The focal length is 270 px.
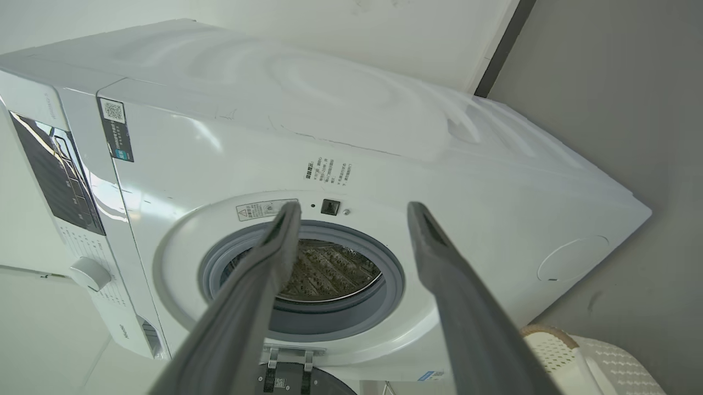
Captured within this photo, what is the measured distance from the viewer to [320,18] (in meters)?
0.735

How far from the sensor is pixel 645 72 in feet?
1.395

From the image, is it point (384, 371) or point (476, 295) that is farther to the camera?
point (384, 371)

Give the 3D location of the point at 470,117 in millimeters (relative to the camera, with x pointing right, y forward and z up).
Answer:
(246, 541, 157)

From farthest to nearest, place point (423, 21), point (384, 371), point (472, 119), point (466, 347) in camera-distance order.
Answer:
point (423, 21), point (384, 371), point (472, 119), point (466, 347)

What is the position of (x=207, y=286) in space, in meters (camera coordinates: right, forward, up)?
(-0.235, 0.441, -0.152)

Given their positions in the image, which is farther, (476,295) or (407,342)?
(407,342)

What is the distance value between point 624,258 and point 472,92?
627mm

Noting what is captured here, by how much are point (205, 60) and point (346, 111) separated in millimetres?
221

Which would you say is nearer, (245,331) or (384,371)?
(245,331)

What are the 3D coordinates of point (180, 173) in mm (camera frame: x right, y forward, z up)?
(-184, 291, 24)

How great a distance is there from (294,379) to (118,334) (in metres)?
0.374

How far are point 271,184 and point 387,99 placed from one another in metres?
0.288

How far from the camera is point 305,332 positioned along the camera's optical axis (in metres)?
0.558

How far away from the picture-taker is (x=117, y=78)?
0.269 m

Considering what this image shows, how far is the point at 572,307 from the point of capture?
18.96 inches

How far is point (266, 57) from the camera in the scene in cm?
49.2

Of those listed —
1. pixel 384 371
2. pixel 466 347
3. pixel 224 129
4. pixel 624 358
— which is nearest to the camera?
pixel 466 347

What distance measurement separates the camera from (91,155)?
27.9cm

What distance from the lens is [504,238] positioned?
1.232 ft

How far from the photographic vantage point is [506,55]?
78.9 cm

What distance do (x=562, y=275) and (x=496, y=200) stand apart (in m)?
0.244

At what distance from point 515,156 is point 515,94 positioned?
451mm
